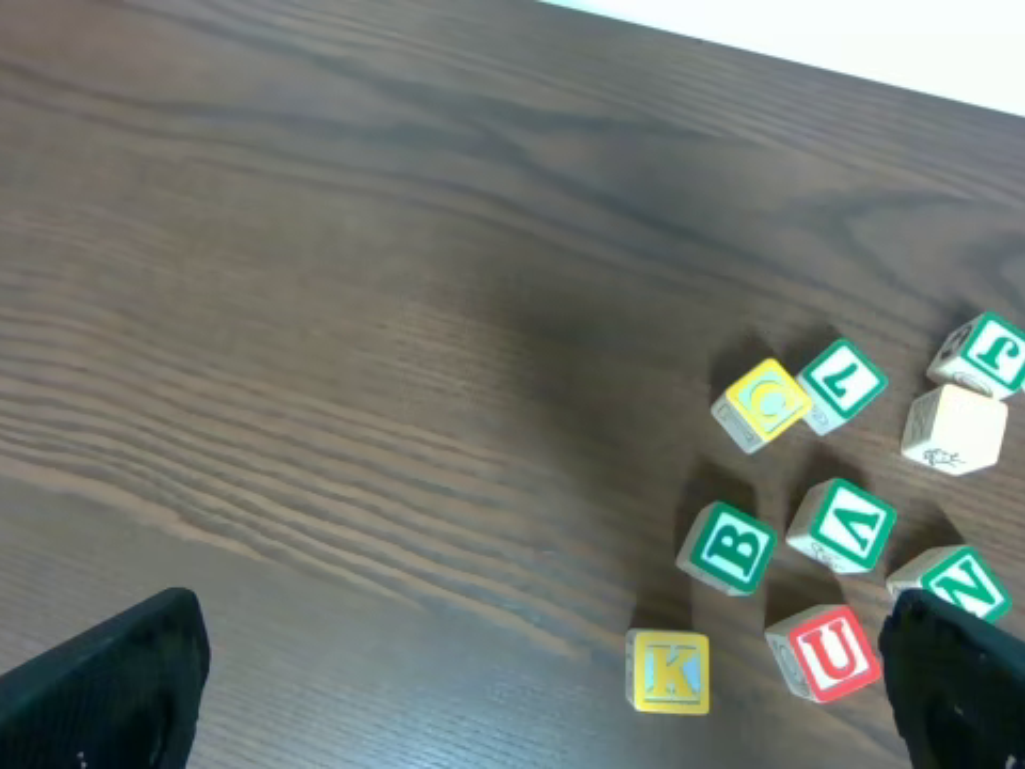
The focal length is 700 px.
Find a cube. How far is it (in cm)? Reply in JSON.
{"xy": [829, 665], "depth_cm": 27.8}
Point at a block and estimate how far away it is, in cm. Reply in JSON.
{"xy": [957, 419], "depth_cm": 30.8}
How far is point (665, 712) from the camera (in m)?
0.300
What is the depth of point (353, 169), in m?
0.382
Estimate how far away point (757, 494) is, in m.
0.331
